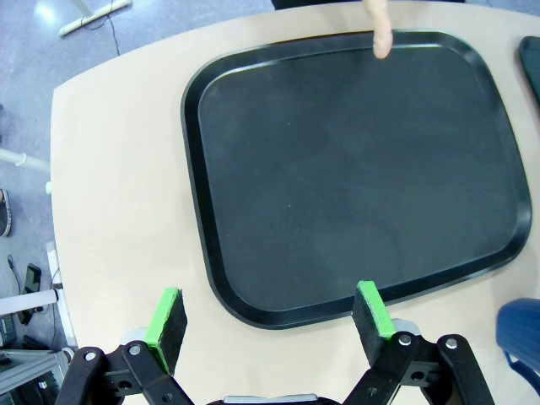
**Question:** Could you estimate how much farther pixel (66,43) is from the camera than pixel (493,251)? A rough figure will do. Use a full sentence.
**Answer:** Measured from the camera, pixel (66,43) sits behind pixel (493,251) by 1115 millimeters.

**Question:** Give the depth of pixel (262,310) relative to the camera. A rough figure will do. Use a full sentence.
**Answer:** The camera depth at pixel (262,310) is 266 millimeters.

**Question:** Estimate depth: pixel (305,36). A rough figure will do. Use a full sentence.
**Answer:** In this image, the depth of pixel (305,36) is roughly 294 millimeters.

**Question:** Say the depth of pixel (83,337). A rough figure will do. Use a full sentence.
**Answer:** Seen from the camera, pixel (83,337) lies at a depth of 280 millimeters.

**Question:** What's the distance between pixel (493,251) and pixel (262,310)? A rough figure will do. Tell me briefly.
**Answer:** Straight-line distance, pixel (493,251) to pixel (262,310): 243 millimeters.

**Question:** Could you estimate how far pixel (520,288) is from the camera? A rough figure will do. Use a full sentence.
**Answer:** Pixel (520,288) has a depth from the camera of 252 millimeters.

